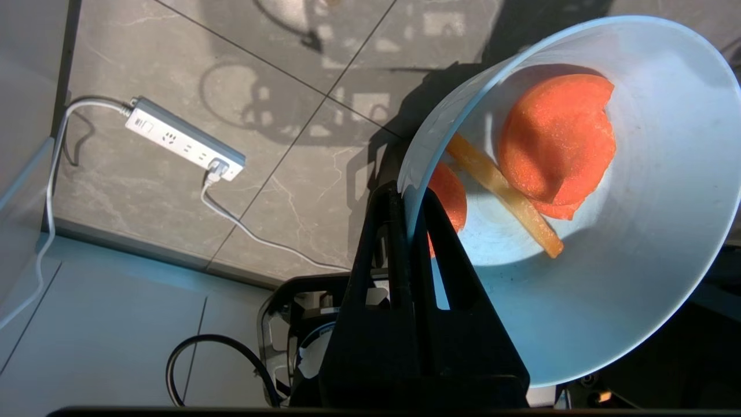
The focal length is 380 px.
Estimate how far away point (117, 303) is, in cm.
86.1
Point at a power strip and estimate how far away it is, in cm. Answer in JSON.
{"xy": [153, 122], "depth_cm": 66.8}
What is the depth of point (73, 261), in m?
0.857
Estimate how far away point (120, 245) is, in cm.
97.4
